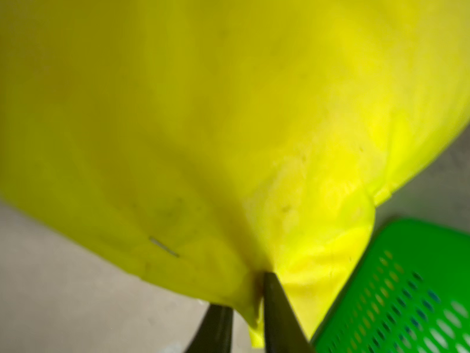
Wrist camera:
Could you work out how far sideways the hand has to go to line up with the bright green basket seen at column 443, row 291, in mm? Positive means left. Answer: -131
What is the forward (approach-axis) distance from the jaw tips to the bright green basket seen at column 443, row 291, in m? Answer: 0.024
